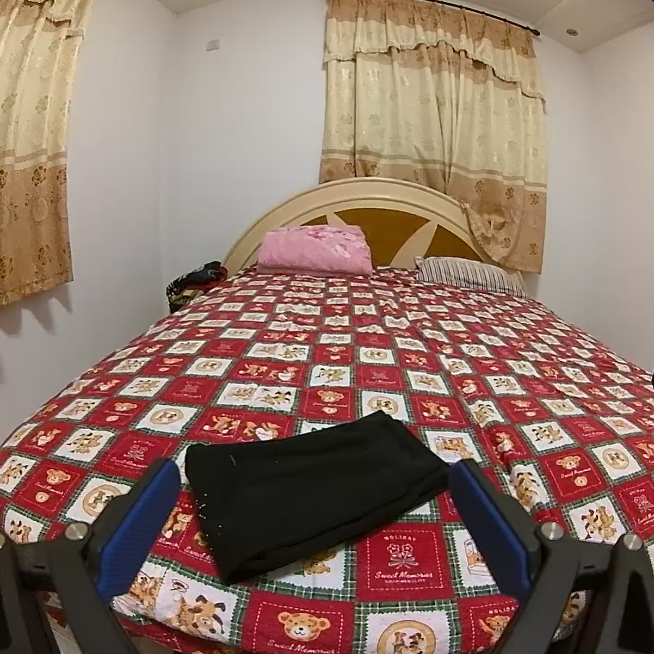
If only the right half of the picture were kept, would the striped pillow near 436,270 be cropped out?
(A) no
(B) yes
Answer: A
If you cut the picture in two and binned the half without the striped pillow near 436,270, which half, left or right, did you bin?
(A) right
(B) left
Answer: B
